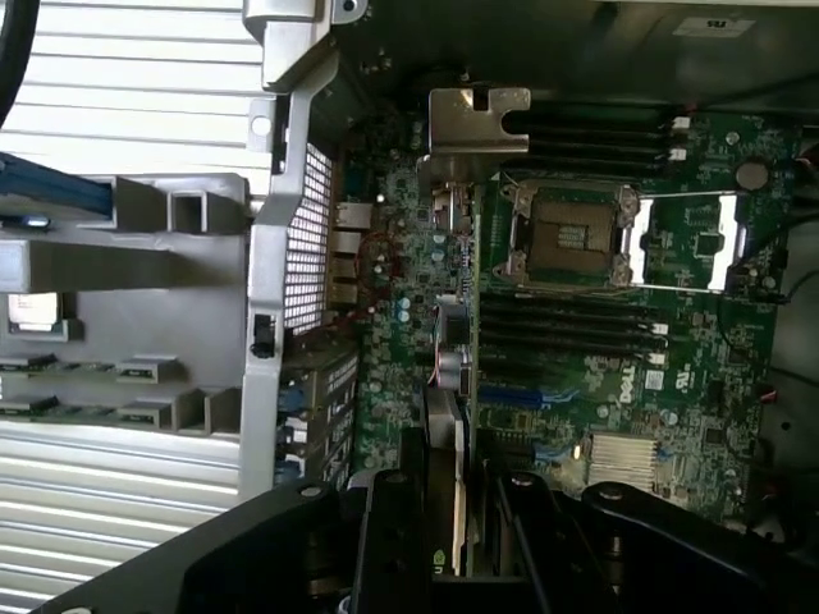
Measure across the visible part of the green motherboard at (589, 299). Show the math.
True span ≈ 26.5 cm
Edges: (390, 275), (774, 323)
Span in the image = √((774 - 390)² + (323 - 275)²) = 387 px
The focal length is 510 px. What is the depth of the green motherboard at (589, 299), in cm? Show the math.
Depth = focal length · true span / span in the image = 510 · 26.5 / 387 = 34.9 cm
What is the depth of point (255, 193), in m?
0.397
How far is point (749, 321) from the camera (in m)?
0.339
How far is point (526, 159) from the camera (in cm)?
35.0
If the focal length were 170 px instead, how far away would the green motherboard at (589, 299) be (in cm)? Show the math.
Depth = focal length · true span / span in the image = 170 · 26.5 / 387 = 11.6 cm
